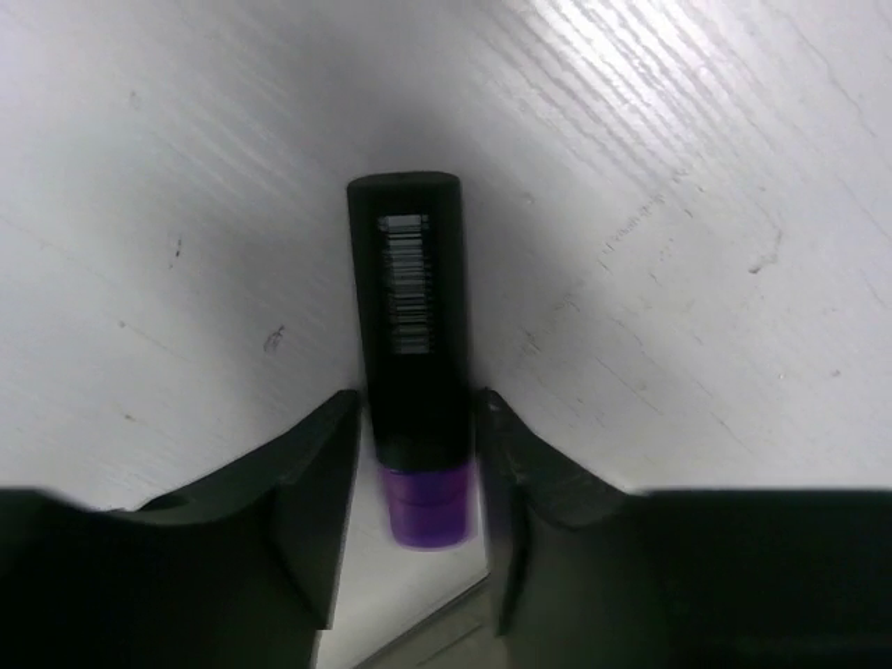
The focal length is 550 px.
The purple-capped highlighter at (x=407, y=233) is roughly one inch across.
